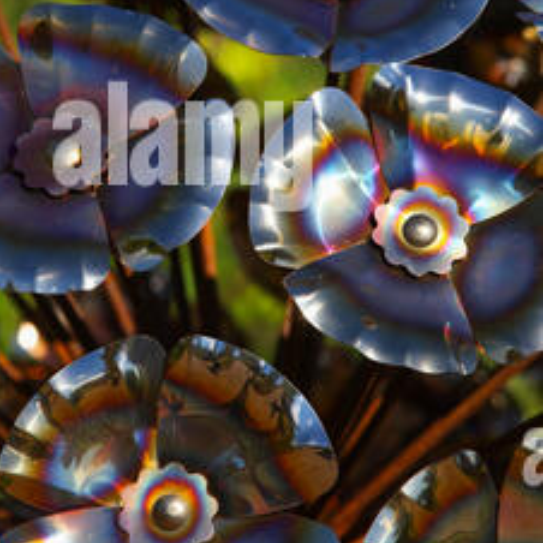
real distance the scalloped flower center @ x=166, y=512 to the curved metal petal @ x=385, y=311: 8.6 cm
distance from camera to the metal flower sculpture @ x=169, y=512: 63.2 cm
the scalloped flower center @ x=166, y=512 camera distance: 63.2 cm
